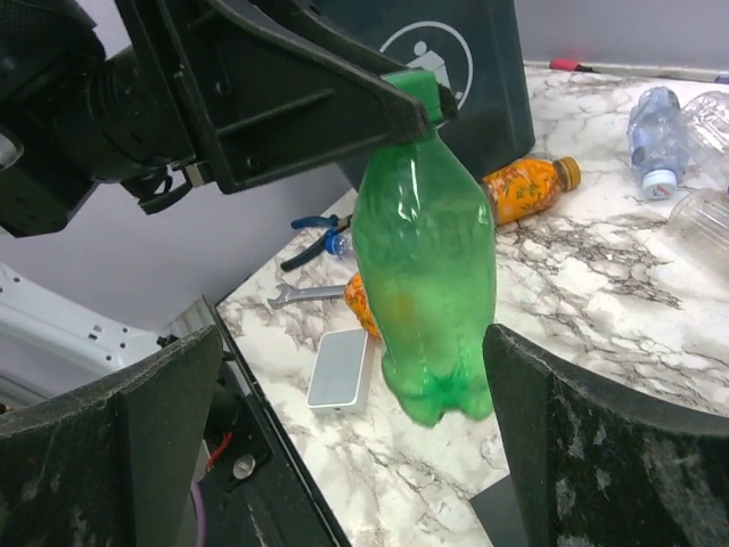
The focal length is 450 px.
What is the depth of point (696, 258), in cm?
43.9
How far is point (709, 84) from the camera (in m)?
0.579
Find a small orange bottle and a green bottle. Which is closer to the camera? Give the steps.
Small orange bottle: at (527, 187), depth ~ 54.2 cm
Green bottle: at (424, 239), depth ~ 17.1 cm
Depths: 17.1 < 54.2
Answer: green bottle
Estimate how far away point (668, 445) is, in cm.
5.6
